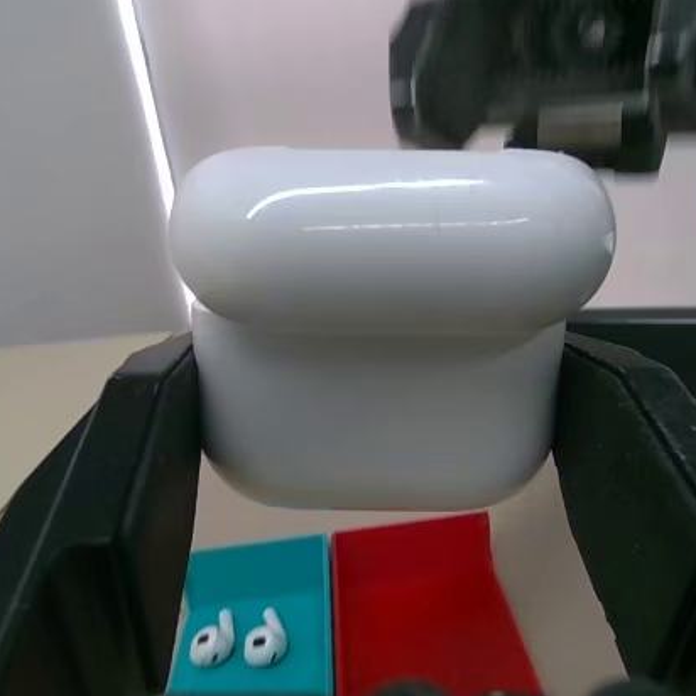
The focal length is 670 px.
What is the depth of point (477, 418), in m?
0.087
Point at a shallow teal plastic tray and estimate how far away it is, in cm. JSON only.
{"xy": [282, 575], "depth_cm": 30.8}
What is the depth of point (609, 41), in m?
0.148
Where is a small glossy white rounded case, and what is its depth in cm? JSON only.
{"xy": [387, 296], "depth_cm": 7.4}
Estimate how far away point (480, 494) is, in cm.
8.9
